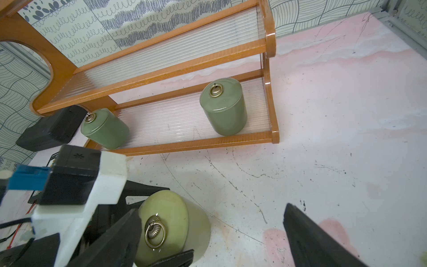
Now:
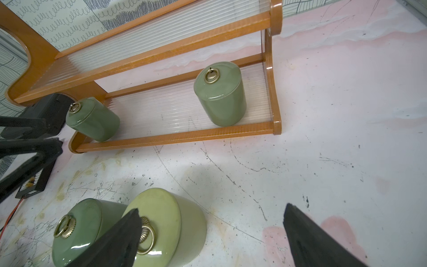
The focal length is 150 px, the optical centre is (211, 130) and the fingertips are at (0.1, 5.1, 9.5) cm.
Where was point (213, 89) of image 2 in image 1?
[217, 102]
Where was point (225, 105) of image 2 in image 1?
[228, 117]
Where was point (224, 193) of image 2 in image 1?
[227, 197]
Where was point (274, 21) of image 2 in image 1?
[269, 47]
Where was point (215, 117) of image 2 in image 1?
[219, 127]
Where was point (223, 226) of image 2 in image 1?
[226, 229]
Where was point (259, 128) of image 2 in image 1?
[259, 137]
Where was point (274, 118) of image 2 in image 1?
[273, 128]
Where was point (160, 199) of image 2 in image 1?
[169, 200]
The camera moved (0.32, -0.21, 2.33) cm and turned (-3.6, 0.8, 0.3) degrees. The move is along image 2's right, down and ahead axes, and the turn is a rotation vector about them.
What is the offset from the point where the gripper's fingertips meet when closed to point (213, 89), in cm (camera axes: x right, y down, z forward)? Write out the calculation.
Match in image 1: (217, 102)
Lens distortion: small
Corrected for the turn = (217, 102) rotated by (3.6, -0.8, -0.3) degrees = (215, 92)
Disparity in y = 92 - 89 = 3 px, too small to triangulate
Depth ≈ 21.1 cm
Right of the camera ≈ 0.3 cm
Down from the camera ≈ -5.4 cm
From the fingertips = (right, down, depth) - fingertips = (0.3, -5.4, 21.1) - (0.1, 5.1, 9.5) = (0.2, -10.5, 11.6) cm
Between the fingers? no
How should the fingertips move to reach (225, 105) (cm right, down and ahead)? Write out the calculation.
Match in image 1: (228, 117)
Lens distortion: small
Corrected for the turn = (228, 117) rotated by (3.6, -0.8, -0.3) degrees = (226, 107)
Disparity in y = 107 - 105 = 2 px, too small to triangulate
Depth ≈ 22.3 cm
Right of the camera ≈ 2.1 cm
Down from the camera ≈ -3.4 cm
From the fingertips = (right, down, depth) - fingertips = (2.1, -3.4, 22.3) - (0.1, 5.1, 9.5) = (2.0, -8.5, 12.8) cm
Between the fingers? no
